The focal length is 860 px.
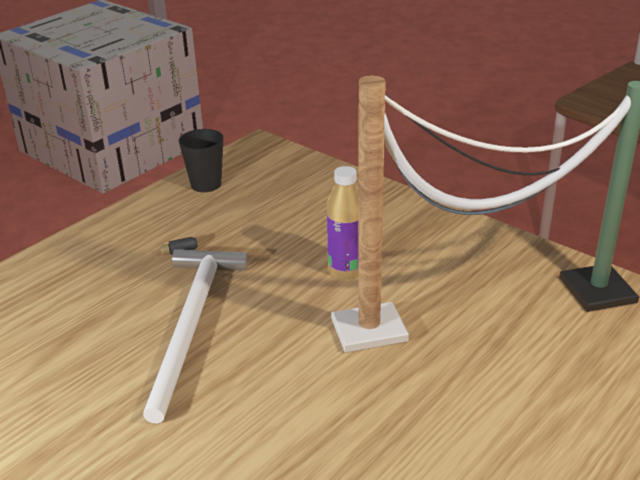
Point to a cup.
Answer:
(203, 159)

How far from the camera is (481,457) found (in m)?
0.973

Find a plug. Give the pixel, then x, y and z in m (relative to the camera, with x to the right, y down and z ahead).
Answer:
(179, 245), at (-0.214, 0.008, 1.309)

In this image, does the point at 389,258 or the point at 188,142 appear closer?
the point at 389,258

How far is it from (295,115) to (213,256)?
6.916 ft

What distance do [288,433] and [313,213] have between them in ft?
1.586

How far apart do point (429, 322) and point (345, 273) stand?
5.95 inches

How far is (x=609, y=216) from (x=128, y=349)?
0.661 meters

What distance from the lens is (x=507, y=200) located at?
108.8 cm

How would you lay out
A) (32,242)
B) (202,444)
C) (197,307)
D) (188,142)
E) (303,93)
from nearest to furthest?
1. (202,444)
2. (197,307)
3. (188,142)
4. (32,242)
5. (303,93)

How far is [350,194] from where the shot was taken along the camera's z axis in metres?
1.190

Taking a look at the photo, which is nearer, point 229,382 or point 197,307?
point 229,382

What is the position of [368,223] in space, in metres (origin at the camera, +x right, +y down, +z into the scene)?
(0.059, -0.020, 1.048)

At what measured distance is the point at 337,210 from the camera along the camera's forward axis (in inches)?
47.07

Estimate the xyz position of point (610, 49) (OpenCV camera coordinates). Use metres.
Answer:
(1.279, -0.839, 3.793)

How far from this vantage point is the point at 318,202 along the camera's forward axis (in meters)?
1.438

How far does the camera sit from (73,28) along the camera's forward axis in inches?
114.61

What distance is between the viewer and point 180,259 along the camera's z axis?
4.184 ft

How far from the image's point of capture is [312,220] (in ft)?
4.569
